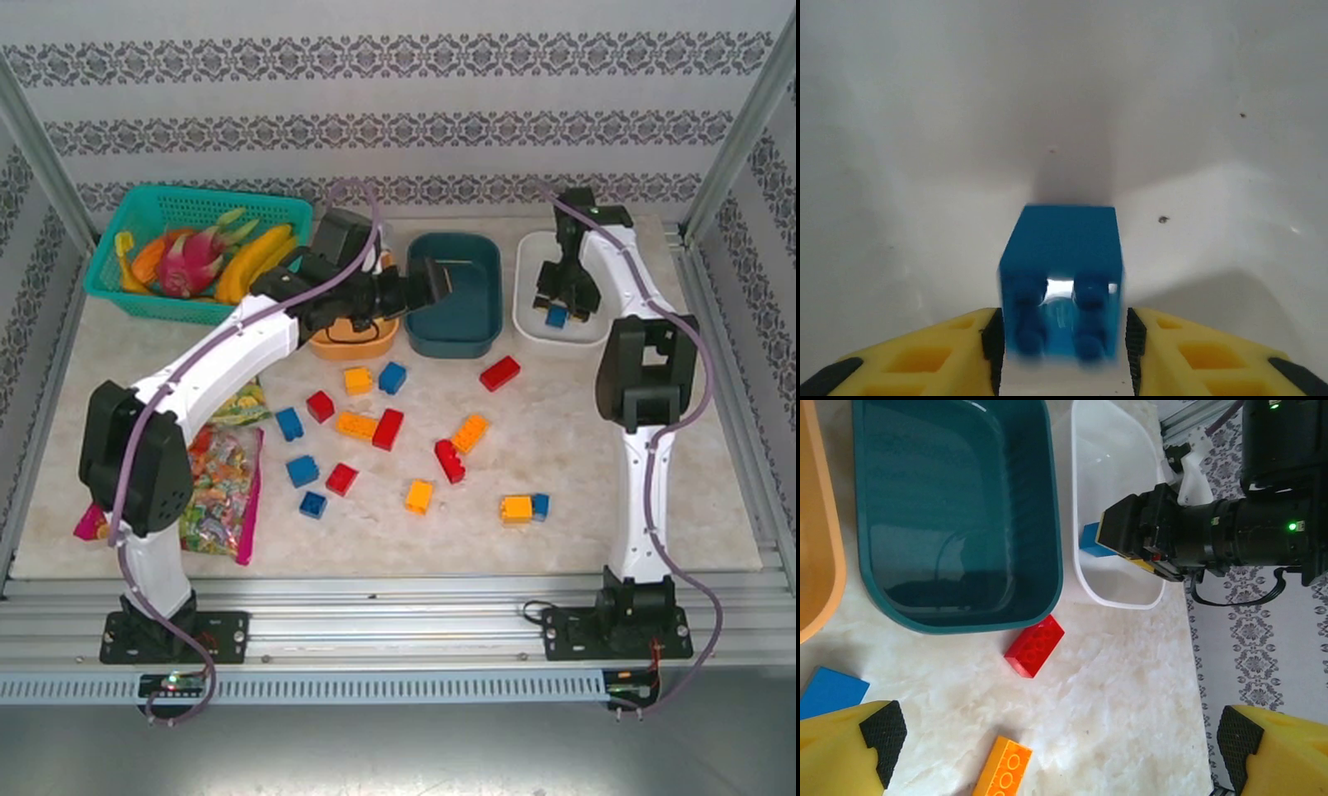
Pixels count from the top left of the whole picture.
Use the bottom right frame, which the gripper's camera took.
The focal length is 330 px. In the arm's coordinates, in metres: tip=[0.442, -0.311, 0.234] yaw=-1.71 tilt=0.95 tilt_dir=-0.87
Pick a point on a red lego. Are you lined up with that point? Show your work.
Red lego: at (1035, 645)
Going straight down, the gripper lands at: (870, 684)
Gap right in the image ≈ 0.141 m
Gap up in the image ≈ 0.035 m
Image right, in the arm's axes = (cos(yaw), sin(yaw)) = (cos(-1.71), sin(-1.71)) = (-0.139, -0.990)
Image up, in the arm's axes = (-sin(yaw), cos(yaw)) = (0.990, -0.139)
Move = gap right × image right + gap up × image up = 0.141 × (-0.139, -0.990) + 0.035 × (0.990, -0.139) = (0.015, -0.144) m
New position = tip + move = (0.442, -0.311) + (0.015, -0.144) = (0.457, -0.455) m
Distance to move = √(0.015² + (-0.144)²) = 0.145 m
Lined up (within 0.02 m)? 0.145 ≥ 0.02, so no
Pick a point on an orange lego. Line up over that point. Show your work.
Orange lego: at (1002, 771)
Going straight down, the gripper lands at: (870, 684)
Gap right in the image ≈ 0.110 m
Gap up in the image ≈ -0.079 m
Image right, in the arm's axes = (cos(yaw), sin(yaw)) = (cos(-1.71), sin(-1.71)) = (-0.139, -0.990)
Image up, in the arm's axes = (-sin(yaw), cos(yaw)) = (0.990, -0.139)
Move = gap right × image right + gap up × image up = 0.110 × (-0.139, -0.990) + (-0.079) × (0.990, -0.139) = (-0.093, -0.098) m
New position = tip + move = (0.442, -0.311) + (-0.093, -0.098) = (0.349, -0.409) m
Distance to move = √((-0.093)² + (-0.098)²) = 0.135 m
Lined up before moving (within 0.02 m)? 0.135 ≥ 0.02, so no
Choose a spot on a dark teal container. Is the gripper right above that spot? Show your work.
Dark teal container: at (1048, 565)
Going straight down, the gripper lands at: (870, 684)
Gap right in the image ≈ 0.125 m
Gap up in the image ≈ 0.107 m
Image right, in the arm's axes = (cos(yaw), sin(yaw)) = (cos(-1.71), sin(-1.71)) = (-0.139, -0.990)
Image up, in the arm's axes = (-sin(yaw), cos(yaw)) = (0.990, -0.139)
Move = gap right × image right + gap up × image up = 0.125 × (-0.139, -0.990) + 0.107 × (0.990, -0.139) = (0.089, -0.139) m
New position = tip + move = (0.442, -0.311) + (0.089, -0.139) = (0.531, -0.450) m
Distance to move = √(0.089² + (-0.139)²) = 0.165 m
Lined up (within 0.02 m)? 0.165 ≥ 0.02, so no
